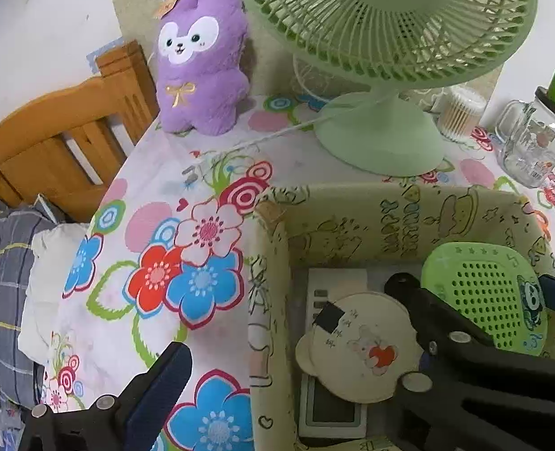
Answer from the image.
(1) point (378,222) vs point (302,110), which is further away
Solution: point (302,110)
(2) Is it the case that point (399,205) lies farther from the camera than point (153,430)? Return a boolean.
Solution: true
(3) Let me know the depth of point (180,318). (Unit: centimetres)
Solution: 21.2 centimetres
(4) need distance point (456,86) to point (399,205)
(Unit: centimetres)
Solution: 29.4 centimetres
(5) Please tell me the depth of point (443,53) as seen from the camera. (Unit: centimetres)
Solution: 13.9 centimetres
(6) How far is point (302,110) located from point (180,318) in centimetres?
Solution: 31.5 centimetres
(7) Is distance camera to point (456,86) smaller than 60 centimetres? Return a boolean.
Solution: true
